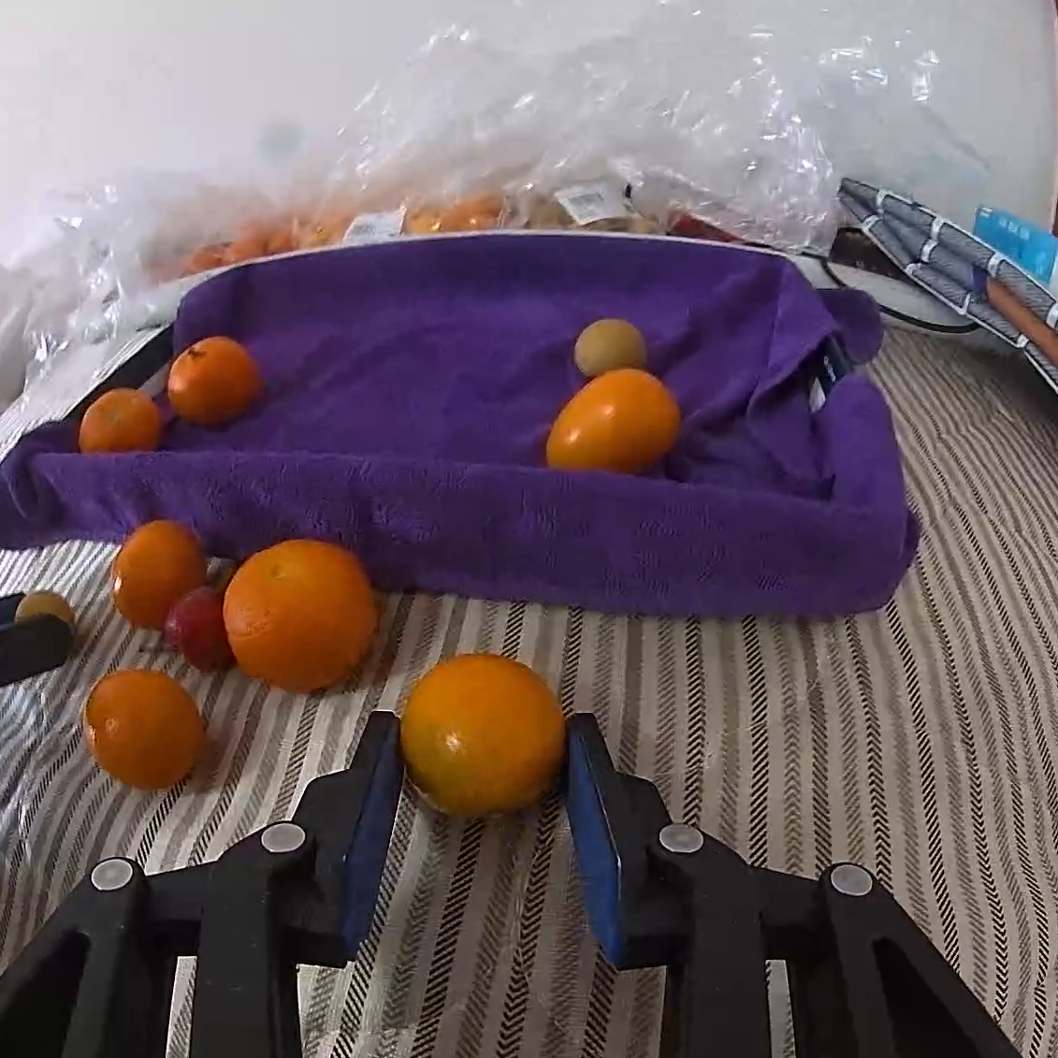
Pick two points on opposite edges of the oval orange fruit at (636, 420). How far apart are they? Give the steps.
True size ≈ 3.7 cm
Edge pixels: (557, 416), (680, 423)
Size in pixels = sqrt((680 - 557)^2 + (423 - 416)^2) = 123 px
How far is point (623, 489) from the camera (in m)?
0.128
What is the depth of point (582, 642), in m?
0.147
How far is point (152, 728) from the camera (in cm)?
12.0
